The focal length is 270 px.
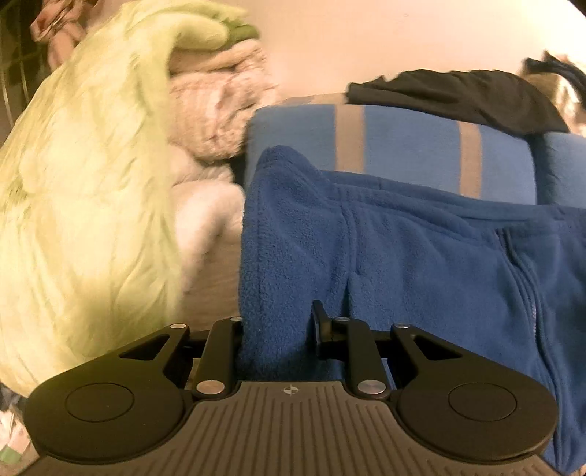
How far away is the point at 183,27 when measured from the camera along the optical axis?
26.9 centimetres

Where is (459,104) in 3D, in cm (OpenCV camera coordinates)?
(30.1, -25.1, 37.0)

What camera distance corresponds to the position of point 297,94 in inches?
26.27

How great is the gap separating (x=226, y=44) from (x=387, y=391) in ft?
1.86

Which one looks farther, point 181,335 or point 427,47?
point 427,47

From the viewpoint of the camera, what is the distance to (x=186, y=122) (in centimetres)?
35.8

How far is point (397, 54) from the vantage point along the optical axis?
0.52 m

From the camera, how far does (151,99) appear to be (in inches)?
8.33

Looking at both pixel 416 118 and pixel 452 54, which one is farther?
pixel 452 54

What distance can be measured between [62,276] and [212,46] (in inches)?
16.73

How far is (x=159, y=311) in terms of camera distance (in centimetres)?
21.3

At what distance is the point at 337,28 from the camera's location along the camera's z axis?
52.0cm

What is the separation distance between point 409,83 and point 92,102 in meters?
0.48

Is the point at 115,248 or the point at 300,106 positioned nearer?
the point at 115,248

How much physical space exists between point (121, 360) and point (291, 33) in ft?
2.55

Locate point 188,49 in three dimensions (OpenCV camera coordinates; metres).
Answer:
(-0.165, -0.310, 0.324)

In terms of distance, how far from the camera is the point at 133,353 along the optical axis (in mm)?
74
